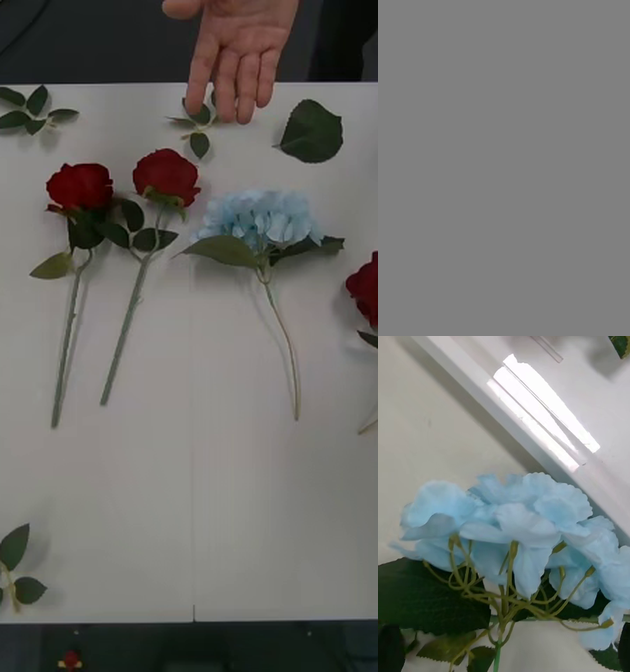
A string stretched from pixel (577, 666) to pixel (402, 546) would measure 18.8 centimetres.
Pixel (577, 666) has a depth from the camera of 20.8 centimetres.
The distance from the camera to pixel (604, 444) comes out to 19.8 centimetres.
Pixel (551, 651) appears at a camera distance of 20.9 centimetres.
